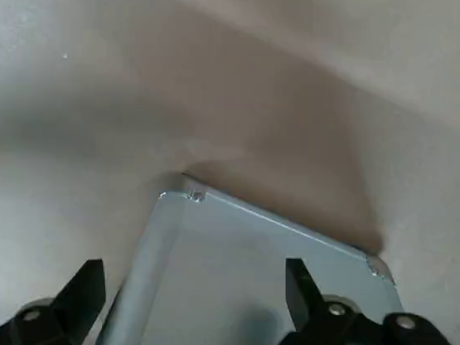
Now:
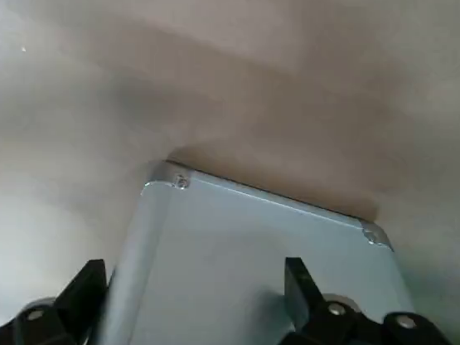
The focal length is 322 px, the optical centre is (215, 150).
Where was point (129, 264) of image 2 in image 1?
[141, 267]
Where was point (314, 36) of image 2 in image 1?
[334, 69]
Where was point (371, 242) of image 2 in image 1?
[374, 274]
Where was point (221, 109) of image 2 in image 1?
[240, 129]
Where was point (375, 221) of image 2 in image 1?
[379, 256]
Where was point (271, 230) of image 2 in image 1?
[277, 250]
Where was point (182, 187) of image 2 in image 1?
[197, 199]
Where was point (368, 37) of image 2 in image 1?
[384, 76]
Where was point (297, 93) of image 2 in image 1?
[313, 121]
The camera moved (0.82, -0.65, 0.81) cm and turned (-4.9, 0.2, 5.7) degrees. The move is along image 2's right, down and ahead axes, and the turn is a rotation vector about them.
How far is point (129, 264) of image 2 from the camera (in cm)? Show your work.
Same point in image 1: (141, 267)
Lens distortion: small
Without the rotation = (141, 267) rotated by (4.9, -0.2, -5.7) degrees = (152, 243)
Parallax in x = 152 - 129 = 23 px
Pixels from centre = 152 - 215 = -63 px
Depth = (focal length · move right - pixels from centre · move ahead) / parallax = (322 · 0.82 - (-63) · 0.81) / 23 = (264.04 - (-51.03)) / 23 = 315.07 / 23 = 13.7 cm
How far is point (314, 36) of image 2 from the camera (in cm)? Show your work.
Same point in image 1: (334, 69)
Lens distortion: small
Without the rotation = (334, 69) rotated by (4.9, -0.2, -5.7) degrees = (326, 27)
Parallax in x = 326 - 314 = 12 px
Pixels from centre = 326 - 215 = 111 px
Depth = (focal length · move right - pixels from centre · move ahead) / parallax = (322 · 0.82 - 111 · 0.81) / 12 = (264.04 - 89.91) / 12 = 174.13 / 12 = 14.5 cm
